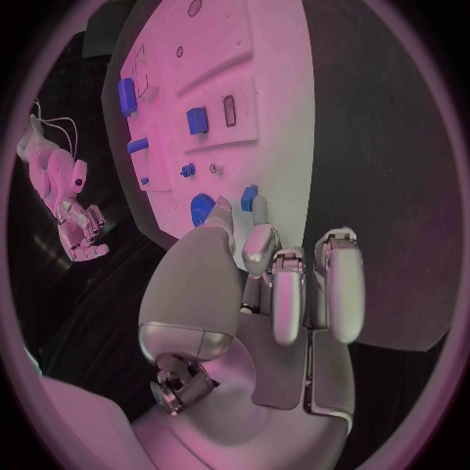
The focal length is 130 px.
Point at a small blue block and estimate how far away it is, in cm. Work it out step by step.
Pixel: (198, 122)
Opposite edges: (195, 107), (200, 133)
Apparent size = √((200 − 195)² + (133 − 107)²) = 26 px
Real size ≈ 2.5 cm
Depth = focal length × real size / apparent size = 130 × 2.5 / 26 = 12.5 cm
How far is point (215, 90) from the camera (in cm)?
10.7
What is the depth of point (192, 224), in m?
0.255
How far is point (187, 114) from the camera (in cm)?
11.7
